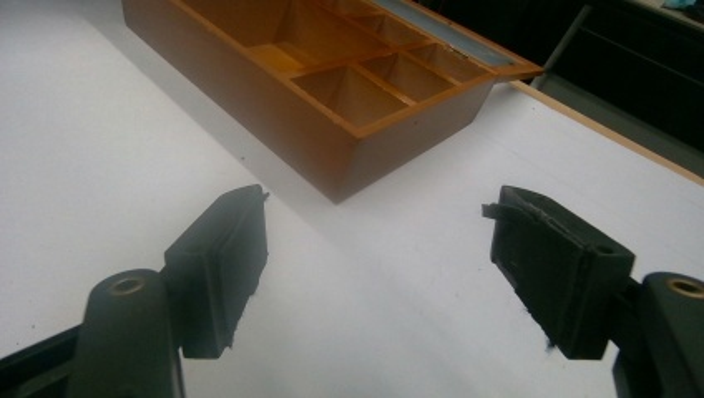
Q: How far back from the lens is the point at (396,103)? (Unit: centimeters)
A: Estimated at 23.2 cm.
Q: What's the straight distance from the point at (699,126) over to the point at (362,221)? (Unit: centimeters)
A: ~140.5 cm
Q: Ranking the point at (699,126) and the point at (30,73) by distance from the camera, which comes out farther?
A: The point at (699,126) is further away.
Q: Looking at this photo, what's the depth of the point at (362,221)? (Unit: centimeters)
A: I'd say 21.7 cm.
Q: If I'm looking through this camera, how far away is the point at (447,97)? (Unit: centimeters)
A: It's about 24.9 cm away.
Q: Can you tell how far the point at (389,231) is from the camera? (Unit: centimeters)
A: Roughly 21.7 cm.
Q: What's the camera's distance to the point at (271,171)? (Unit: centimeters)
A: 22.6 cm from the camera.
